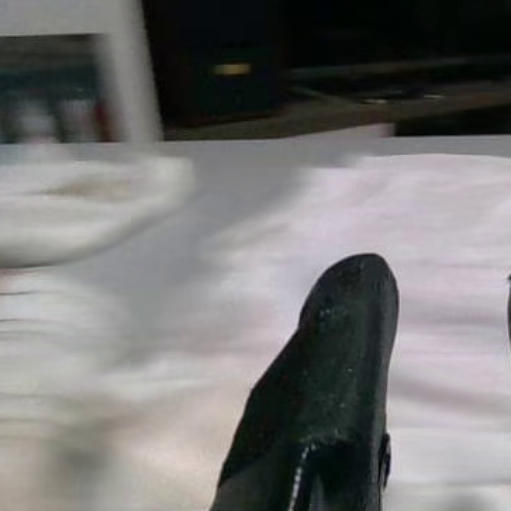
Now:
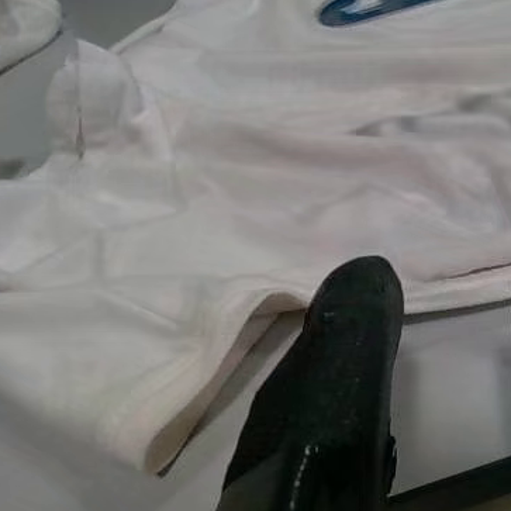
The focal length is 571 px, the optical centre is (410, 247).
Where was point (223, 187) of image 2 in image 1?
hidden
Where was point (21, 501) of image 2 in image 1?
out of view
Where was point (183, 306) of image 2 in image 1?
out of view
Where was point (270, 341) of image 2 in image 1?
out of view
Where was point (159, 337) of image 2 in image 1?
out of view
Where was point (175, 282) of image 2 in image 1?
out of view
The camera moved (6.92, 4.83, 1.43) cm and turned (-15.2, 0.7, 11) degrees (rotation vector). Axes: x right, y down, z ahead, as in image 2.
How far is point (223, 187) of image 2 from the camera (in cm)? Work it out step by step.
Match in image 1: hidden, so can't triangulate
Depth ≈ 23.6 cm
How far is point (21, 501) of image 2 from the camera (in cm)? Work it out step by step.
Match in image 1: out of view, so can't triangulate
Depth ≈ 13.3 cm
